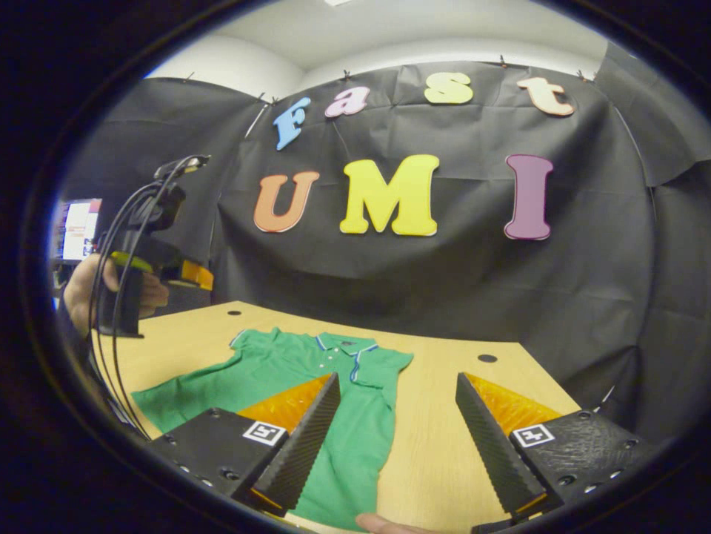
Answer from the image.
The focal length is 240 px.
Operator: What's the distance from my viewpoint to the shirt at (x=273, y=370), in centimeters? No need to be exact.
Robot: 45 centimeters
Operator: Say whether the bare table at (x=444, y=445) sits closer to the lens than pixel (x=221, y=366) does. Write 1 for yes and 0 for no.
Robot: 1
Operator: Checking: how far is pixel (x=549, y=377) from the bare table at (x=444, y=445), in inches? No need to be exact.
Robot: 14 inches
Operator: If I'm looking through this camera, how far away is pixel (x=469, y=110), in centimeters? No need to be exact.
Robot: 62 centimeters
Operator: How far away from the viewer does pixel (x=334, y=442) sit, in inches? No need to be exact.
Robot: 10 inches
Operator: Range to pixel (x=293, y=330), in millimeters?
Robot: 711 millimeters
